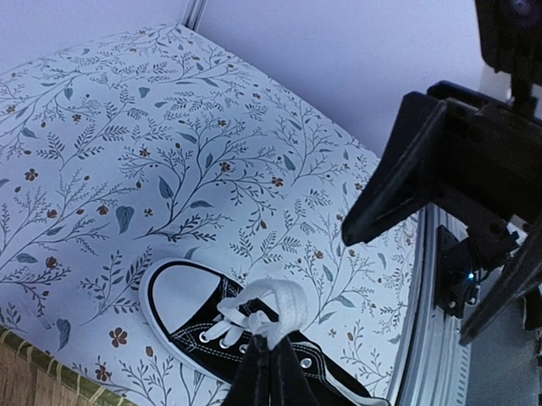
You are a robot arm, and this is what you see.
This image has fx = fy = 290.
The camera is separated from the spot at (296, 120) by 0.518m.
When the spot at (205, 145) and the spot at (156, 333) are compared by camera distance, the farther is the spot at (205, 145).
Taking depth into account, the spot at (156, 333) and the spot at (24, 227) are 0.169m apart.
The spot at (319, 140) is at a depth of 0.509m.
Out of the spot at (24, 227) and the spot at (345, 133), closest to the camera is the spot at (24, 227).
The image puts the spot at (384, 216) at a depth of 0.127m.
